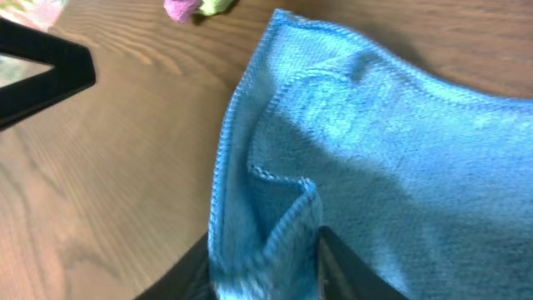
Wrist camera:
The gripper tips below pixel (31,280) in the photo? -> No
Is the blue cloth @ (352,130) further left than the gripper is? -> No
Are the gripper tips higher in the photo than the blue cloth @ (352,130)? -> No
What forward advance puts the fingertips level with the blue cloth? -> 7.0cm
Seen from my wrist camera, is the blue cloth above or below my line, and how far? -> Up by 1.8cm
